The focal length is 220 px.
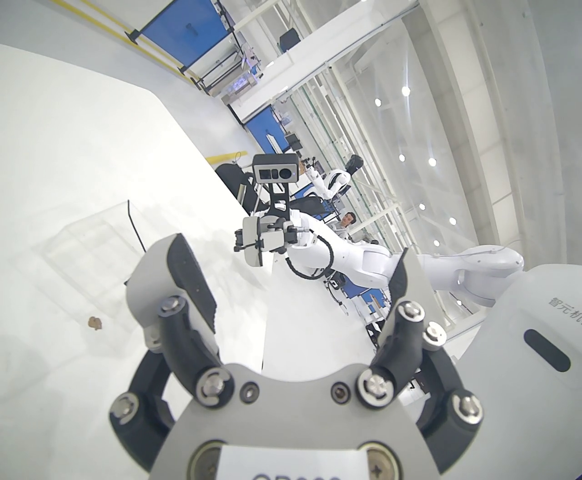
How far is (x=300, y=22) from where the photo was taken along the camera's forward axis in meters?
4.101

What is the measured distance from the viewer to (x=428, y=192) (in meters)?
5.125

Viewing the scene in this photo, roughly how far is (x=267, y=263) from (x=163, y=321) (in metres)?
0.605

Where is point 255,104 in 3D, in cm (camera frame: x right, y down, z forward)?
(-76.7, -257.7, 405.5)

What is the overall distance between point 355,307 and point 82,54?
585.9cm

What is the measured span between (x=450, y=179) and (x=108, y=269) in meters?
5.492

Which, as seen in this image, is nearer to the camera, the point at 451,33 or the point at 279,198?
the point at 279,198

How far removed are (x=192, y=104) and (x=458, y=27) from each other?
3.862 m

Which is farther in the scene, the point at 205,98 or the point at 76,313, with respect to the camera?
the point at 205,98

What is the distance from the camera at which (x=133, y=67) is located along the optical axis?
85.38 inches

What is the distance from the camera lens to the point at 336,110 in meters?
5.171

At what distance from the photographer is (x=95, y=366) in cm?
17.3

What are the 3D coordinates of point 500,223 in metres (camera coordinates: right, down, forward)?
(3.664, -0.285, 3.696)

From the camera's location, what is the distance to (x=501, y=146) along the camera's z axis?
3.186 metres

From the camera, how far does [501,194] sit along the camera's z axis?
349.4 cm

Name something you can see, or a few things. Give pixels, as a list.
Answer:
- zip tie (135, 225)

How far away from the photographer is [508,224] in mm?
3704

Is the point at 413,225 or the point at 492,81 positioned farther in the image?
the point at 413,225
